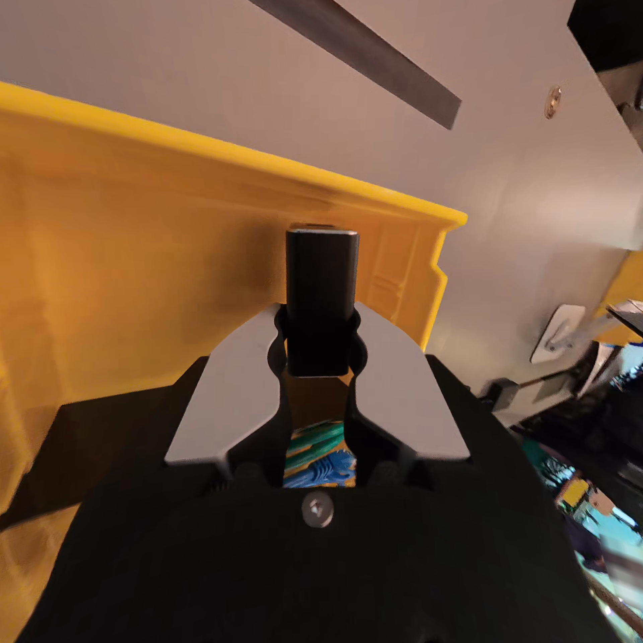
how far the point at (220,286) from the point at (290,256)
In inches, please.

4.2

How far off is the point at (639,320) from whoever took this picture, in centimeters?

51.4

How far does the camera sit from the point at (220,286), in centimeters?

19.2

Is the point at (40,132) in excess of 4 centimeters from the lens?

yes

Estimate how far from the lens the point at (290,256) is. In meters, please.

0.103

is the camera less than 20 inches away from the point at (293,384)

yes

